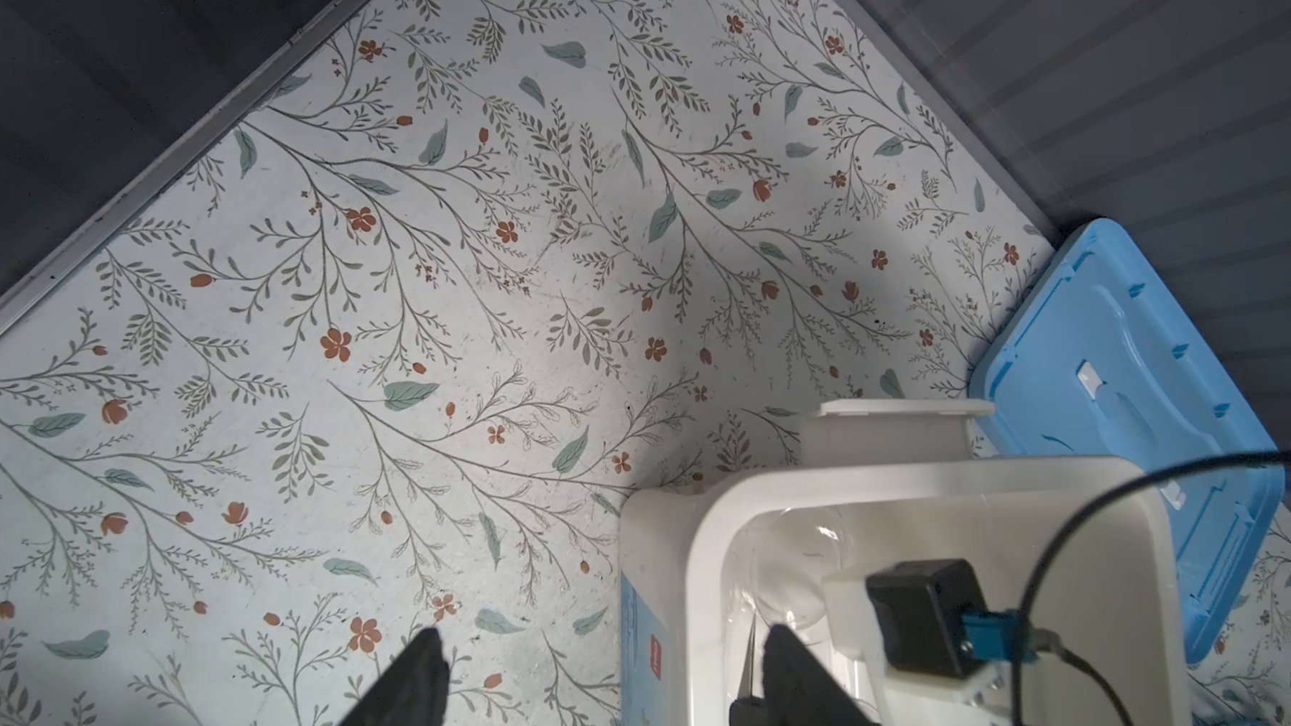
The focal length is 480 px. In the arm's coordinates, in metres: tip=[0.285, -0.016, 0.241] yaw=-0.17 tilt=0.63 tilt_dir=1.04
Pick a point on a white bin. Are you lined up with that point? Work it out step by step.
White bin: at (1106, 596)
Going straight down, the gripper lands at: (508, 508)
Offset right in the image: about 0.276 m
Offset up in the image: about -0.033 m
Image right, in the arm's axes = (cos(yaw), sin(yaw)) = (cos(-0.17), sin(-0.17)) = (0.986, -0.169)
Image up, in the arm's axes = (-sin(yaw), cos(yaw)) = (0.169, 0.986)
Move = offset right * image right + offset up * image up = 0.276 * (0.986, -0.169) + (-0.033) * (0.169, 0.986) = (0.267, -0.079) m
Target = tip + move = (0.285, -0.016) + (0.267, -0.079) = (0.552, -0.095) m
Length of the move = sqrt(0.267^2 + (-0.079)^2) = 0.278 m
Lined up (within 0.02 m)? 0.278 >= 0.02, so no
